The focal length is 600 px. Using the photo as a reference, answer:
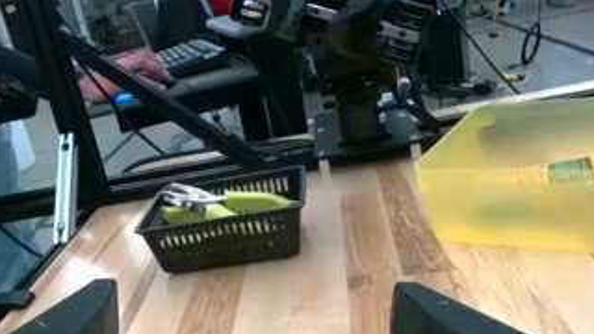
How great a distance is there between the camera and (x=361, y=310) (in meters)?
0.452

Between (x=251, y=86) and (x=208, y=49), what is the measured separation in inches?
9.21

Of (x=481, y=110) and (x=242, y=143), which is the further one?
(x=242, y=143)

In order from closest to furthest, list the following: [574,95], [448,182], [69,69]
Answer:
1. [448,182]
2. [69,69]
3. [574,95]

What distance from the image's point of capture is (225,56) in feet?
4.357

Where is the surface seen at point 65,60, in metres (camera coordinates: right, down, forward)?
(-0.294, -0.137, 0.741)

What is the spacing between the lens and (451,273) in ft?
1.590

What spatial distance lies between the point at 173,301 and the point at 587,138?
0.411 m

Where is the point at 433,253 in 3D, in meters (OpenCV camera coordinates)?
(0.110, 0.072, 0.519)

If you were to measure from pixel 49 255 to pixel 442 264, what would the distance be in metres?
0.430

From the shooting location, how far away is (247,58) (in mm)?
1284

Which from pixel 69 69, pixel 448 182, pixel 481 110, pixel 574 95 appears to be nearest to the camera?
pixel 448 182

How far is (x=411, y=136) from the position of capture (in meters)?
0.760

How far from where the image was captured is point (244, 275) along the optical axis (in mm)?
535

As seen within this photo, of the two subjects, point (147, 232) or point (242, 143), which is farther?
point (242, 143)

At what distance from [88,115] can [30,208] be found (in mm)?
166

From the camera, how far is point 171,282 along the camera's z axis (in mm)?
542

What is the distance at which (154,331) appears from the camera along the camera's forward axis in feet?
1.533

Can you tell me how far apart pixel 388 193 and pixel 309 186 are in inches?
4.06

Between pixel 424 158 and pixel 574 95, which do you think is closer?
pixel 424 158

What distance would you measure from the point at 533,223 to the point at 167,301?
0.300 m

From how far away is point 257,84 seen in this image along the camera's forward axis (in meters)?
1.241

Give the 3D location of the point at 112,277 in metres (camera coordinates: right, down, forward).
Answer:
(-0.183, 0.109, 0.575)
